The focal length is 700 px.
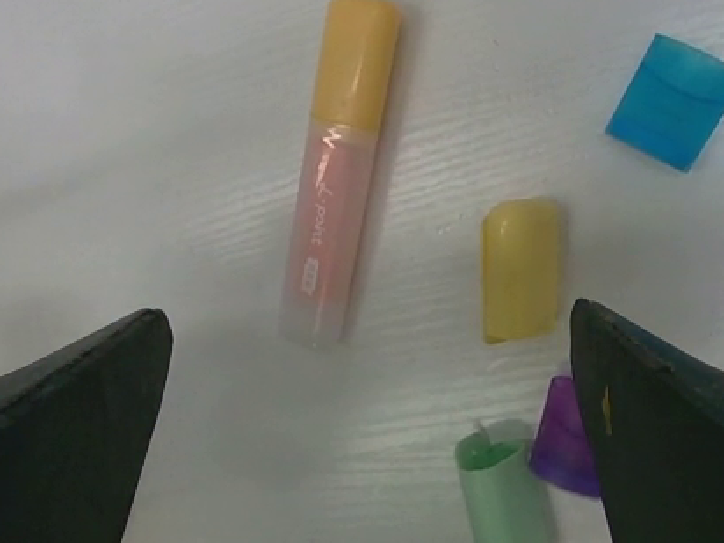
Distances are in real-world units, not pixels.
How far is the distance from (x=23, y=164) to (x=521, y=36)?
21.3cm

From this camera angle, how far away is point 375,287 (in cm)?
23.9

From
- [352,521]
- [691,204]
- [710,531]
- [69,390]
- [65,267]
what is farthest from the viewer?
[65,267]

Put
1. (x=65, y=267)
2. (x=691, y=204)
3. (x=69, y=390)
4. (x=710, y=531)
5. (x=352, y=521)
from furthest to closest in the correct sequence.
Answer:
(x=65, y=267), (x=352, y=521), (x=691, y=204), (x=69, y=390), (x=710, y=531)

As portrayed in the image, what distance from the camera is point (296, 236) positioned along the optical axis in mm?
234

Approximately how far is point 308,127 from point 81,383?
13.4cm

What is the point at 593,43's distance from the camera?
19.7 cm

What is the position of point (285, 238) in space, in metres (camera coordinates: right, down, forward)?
(-0.027, -0.012, 0.250)

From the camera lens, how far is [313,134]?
22.3cm

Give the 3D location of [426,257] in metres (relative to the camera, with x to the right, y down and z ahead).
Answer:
(0.021, -0.005, 0.230)

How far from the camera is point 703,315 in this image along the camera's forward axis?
19.7 cm

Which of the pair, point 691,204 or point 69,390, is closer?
point 69,390

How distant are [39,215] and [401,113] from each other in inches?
6.62

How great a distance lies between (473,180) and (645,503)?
0.429ft

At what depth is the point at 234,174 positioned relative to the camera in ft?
0.83

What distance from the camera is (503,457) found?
0.22 metres

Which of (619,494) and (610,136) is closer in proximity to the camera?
(619,494)

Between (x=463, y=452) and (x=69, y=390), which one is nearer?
(x=69, y=390)

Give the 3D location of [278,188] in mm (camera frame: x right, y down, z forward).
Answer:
(-30, -30, 248)

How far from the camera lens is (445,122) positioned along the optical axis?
0.719 ft

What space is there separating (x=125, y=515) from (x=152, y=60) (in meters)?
0.18

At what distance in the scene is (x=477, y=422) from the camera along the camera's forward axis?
0.759 ft
